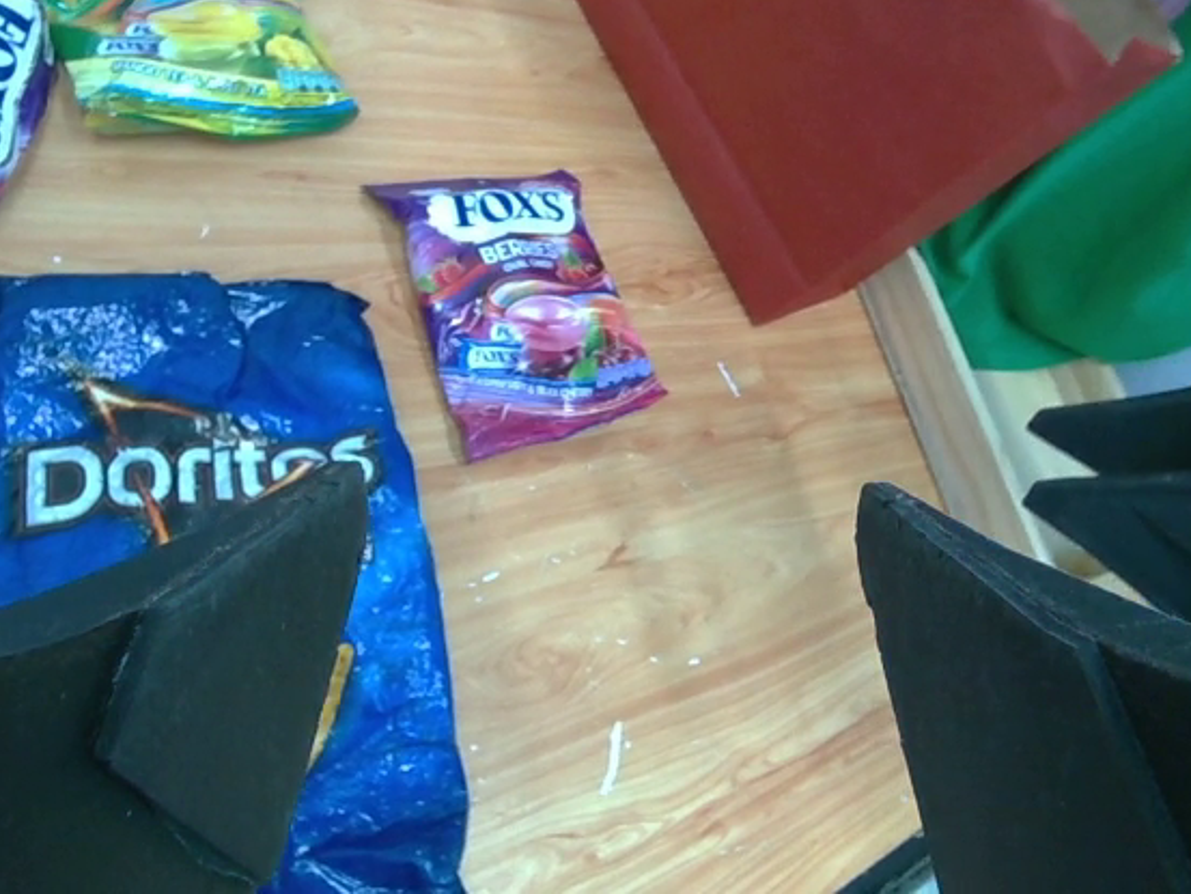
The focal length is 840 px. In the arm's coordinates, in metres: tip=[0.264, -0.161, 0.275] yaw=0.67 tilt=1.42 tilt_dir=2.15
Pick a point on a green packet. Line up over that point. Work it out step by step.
Green packet: at (179, 26)
Where the gripper would land: (288, 699)
Gap right in the picture ≈ -0.125 m
Gap up in the picture ≈ 0.293 m
Picture right, in the arm's axes = (cos(yaw), sin(yaw)) = (cos(0.67), sin(0.67)) = (0.784, 0.621)
Picture up, in the arm's axes = (-sin(yaw), cos(yaw)) = (-0.621, 0.784)
Move = gap right · picture right + gap up · picture up = -0.125 · (0.784, 0.621) + 0.293 · (-0.621, 0.784) = (-0.280, 0.152) m
Target = tip + move = (0.264, -0.161) + (-0.280, 0.152) = (-0.016, -0.009) m
Distance to move = √((-0.280)² + 0.152²) = 0.319 m
Already lined up (within 0.02 m)? 0.319 ≥ 0.02, so no
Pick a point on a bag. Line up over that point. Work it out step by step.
Bag: at (141, 403)
Where the gripper would land: (288, 699)
Gap right in the picture ≈ -0.087 m
Gap up in the picture ≈ 0.105 m
Picture right, in the arm's axes = (cos(yaw), sin(yaw)) = (cos(0.67), sin(0.67)) = (0.784, 0.621)
Picture up, in the arm's axes = (-sin(yaw), cos(yaw)) = (-0.621, 0.784)
Move = gap right · picture right + gap up · picture up = -0.087 · (0.784, 0.621) + 0.105 · (-0.621, 0.784) = (-0.133, 0.028) m
Target = tip + move = (0.264, -0.161) + (-0.133, 0.028) = (0.131, -0.133) m
Distance to move = √((-0.133)² + 0.028²) = 0.136 m
Already lined up (within 0.02 m)? 0.136 ≥ 0.02, so no
